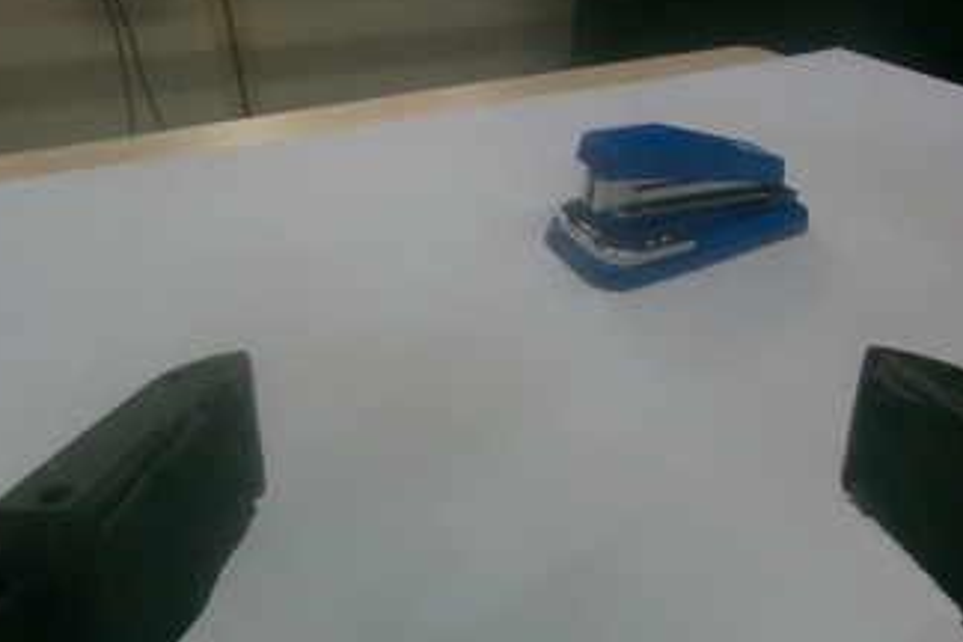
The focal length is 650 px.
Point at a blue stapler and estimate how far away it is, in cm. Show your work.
Location: (685, 200)
Edges: (549, 229), (779, 158)
Apparent span = sqrt((779 - 549)^2 + (229 - 158)^2) = 241 px
Physical span ≈ 11.6 cm
Distance from the camera = focal length * physical span / apparent span = 650 * 11.6 / 241 = 31.3 cm
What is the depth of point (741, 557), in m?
0.18
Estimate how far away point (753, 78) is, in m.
0.51
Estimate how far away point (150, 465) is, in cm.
6.6
